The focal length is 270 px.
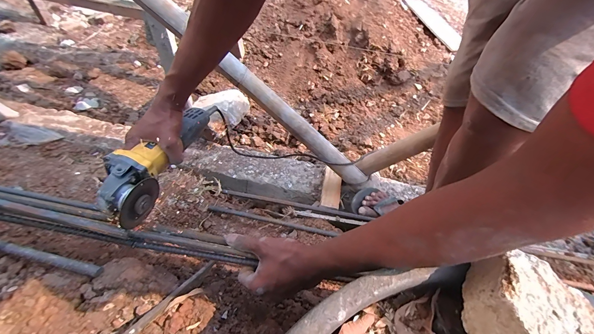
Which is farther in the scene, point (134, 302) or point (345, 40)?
point (345, 40)

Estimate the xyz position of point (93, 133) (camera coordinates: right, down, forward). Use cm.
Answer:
(-76.7, -12.8, 99.7)

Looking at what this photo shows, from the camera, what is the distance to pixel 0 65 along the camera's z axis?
127.3 cm

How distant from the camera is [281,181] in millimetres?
912

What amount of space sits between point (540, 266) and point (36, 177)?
0.981 m

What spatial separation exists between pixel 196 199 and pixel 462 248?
0.618m

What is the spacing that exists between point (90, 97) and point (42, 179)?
66.3cm

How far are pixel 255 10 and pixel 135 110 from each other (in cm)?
99.5

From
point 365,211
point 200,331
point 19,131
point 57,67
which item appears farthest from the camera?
point 57,67

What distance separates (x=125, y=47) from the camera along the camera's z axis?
1413 mm

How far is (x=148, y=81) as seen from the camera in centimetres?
128.2

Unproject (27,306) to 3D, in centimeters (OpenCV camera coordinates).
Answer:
(-30.3, 15.7, 29.9)

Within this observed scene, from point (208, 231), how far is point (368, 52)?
1071mm

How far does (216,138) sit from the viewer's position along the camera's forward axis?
958 millimetres

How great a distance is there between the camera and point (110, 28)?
1.543 m

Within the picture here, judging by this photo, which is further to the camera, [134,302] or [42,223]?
[42,223]

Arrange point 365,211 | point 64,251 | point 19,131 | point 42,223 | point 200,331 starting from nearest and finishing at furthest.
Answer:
point 200,331
point 42,223
point 64,251
point 365,211
point 19,131

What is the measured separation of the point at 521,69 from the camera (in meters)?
0.241

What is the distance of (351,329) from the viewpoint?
9.81 inches

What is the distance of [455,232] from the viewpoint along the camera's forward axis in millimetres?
210

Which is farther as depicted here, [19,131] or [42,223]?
[19,131]

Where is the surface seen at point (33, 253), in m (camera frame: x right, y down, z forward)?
(-0.332, 0.108, 0.333)

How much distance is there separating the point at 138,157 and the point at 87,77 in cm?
120.3
